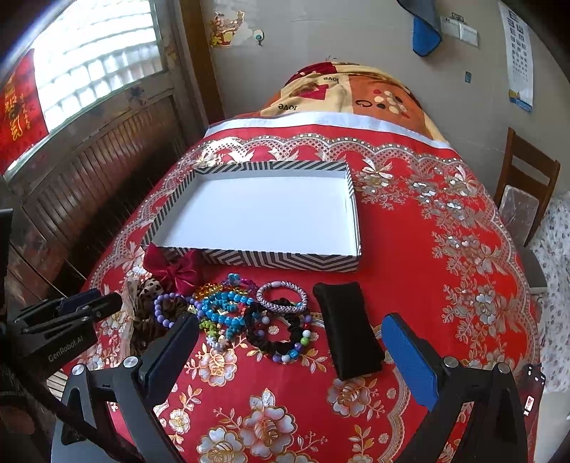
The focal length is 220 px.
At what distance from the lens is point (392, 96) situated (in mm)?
504

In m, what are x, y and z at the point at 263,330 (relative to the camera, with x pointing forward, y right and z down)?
(0.240, -0.026, 0.089)

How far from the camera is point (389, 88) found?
1.697ft

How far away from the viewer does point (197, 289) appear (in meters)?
0.274

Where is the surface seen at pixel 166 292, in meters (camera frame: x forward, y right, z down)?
(0.275, -0.171, 0.057)

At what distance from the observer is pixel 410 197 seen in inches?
14.25

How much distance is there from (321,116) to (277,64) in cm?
40.9

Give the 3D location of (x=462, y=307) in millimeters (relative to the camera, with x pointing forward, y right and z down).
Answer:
(220, 237, 74)

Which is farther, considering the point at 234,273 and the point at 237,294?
the point at 234,273

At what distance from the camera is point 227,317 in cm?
23.9

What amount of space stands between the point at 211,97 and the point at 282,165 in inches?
25.58

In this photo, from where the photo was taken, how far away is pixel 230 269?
0.298 m

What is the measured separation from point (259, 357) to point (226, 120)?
0.628 m

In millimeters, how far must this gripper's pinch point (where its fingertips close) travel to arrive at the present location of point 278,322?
126

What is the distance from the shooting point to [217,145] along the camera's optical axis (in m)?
0.526

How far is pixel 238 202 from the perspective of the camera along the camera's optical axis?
389mm

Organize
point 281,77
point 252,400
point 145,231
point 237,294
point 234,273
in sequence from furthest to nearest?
point 281,77
point 145,231
point 234,273
point 237,294
point 252,400

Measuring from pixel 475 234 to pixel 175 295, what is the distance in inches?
19.82

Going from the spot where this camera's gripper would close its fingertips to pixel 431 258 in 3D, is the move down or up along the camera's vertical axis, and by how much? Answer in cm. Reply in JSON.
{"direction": "up", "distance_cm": 2.9}

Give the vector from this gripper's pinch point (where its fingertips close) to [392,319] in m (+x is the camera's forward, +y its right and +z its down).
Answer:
(-0.030, 0.053, -0.003)

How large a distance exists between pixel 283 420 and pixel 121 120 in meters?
0.748

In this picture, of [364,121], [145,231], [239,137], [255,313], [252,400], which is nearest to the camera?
[252,400]

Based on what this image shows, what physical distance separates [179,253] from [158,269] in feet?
0.132

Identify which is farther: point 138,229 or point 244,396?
point 138,229

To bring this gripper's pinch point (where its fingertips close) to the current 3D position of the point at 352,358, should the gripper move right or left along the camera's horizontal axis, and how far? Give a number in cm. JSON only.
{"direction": "right", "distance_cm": 6.3}

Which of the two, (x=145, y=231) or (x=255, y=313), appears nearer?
(x=255, y=313)

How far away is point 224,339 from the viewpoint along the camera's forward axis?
23.1 cm
